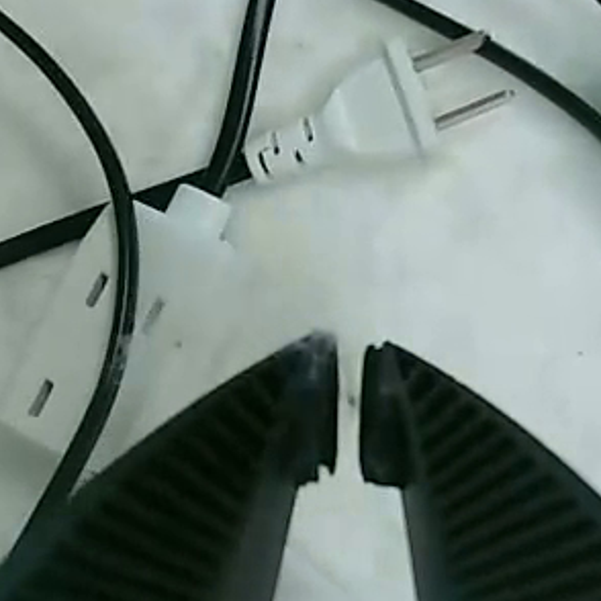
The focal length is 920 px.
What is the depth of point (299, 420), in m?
0.119
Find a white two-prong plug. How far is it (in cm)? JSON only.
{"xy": [377, 119], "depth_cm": 17.4}
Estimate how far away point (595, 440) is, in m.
0.171
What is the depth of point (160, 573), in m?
0.089
